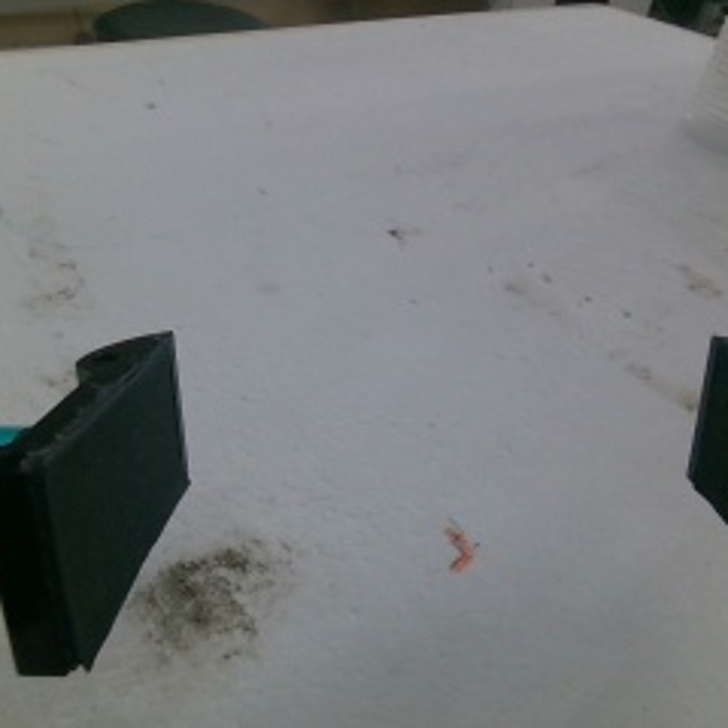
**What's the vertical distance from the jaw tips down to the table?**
The drop is 45 mm.

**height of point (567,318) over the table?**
Its height is 0 mm.

